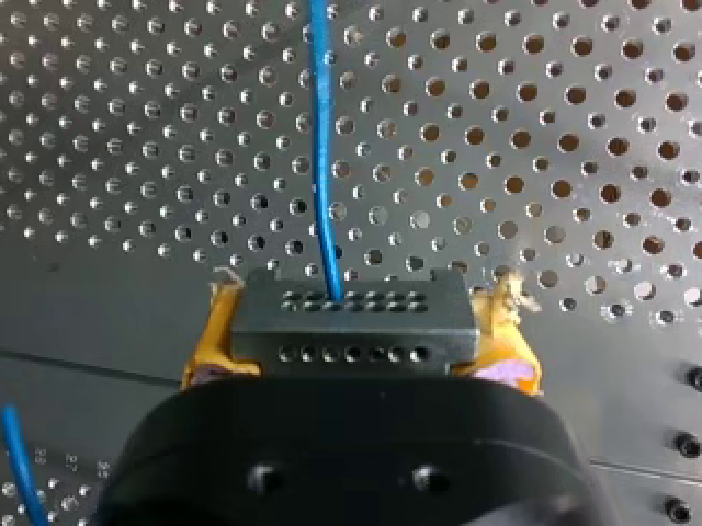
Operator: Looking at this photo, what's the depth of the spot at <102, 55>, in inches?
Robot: About 13.3 in
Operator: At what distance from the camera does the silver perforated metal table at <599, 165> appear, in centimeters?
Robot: About 28.4 cm
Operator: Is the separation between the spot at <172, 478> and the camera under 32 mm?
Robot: No
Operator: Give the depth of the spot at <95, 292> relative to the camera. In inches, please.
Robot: About 14.0 in
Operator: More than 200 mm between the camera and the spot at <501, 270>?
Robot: Yes
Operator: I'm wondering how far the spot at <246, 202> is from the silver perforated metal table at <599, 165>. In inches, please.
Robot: About 6.5 in
